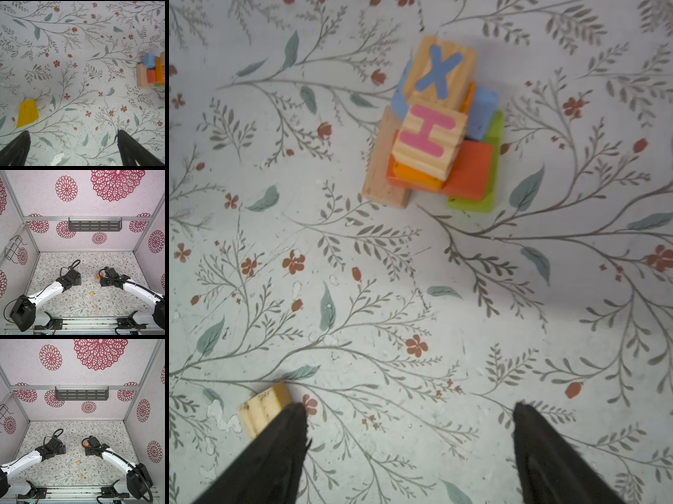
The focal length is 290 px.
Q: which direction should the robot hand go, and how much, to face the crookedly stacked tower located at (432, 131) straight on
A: Right by 1.3 centimetres / up by 7.3 centimetres.
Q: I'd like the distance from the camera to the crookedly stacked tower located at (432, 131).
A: 14.6 centimetres.
